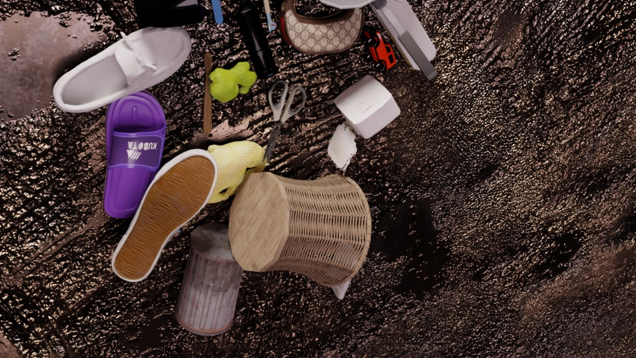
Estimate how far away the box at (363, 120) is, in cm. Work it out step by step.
Opposite edges: (390, 92), (328, 155)
Actual span across the line of sight: about 17.6 cm
Span in pixels = sqrt((390 - 328)^2 + (155 - 92)^2) = 88 px
Focal length: about 610 px
Distance from the camera = focal length * actual span / span in pixels = 610 * 17.6 / 88 = 122.0 cm
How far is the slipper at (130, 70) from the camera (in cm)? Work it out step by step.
Opposite edges: (53, 94), (190, 39)
Actual span across the line of sight: about 24.6 cm
Span in pixels = sqrt((190 - 53)^2 + (94 - 39)^2) = 148 px
Distance from the camera = focal length * actual span / span in pixels = 610 * 24.6 / 148 = 101.4 cm
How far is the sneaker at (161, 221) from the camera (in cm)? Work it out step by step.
Opposite edges: (209, 152), (113, 271)
Actual span across the line of sight: about 29.0 cm
Span in pixels = sqrt((209 - 113)^2 + (271 - 152)^2) = 153 px
Distance from the camera = focal length * actual span / span in pixels = 610 * 29.0 / 153 = 115.6 cm
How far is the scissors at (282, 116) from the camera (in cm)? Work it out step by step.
Opposite edges: (287, 83), (264, 164)
Actual span across the line of sight: about 16.4 cm
Span in pixels = sqrt((287 - 264)^2 + (164 - 83)^2) = 84 px
Distance from the camera = focal length * actual span / span in pixels = 610 * 16.4 / 84 = 119.1 cm
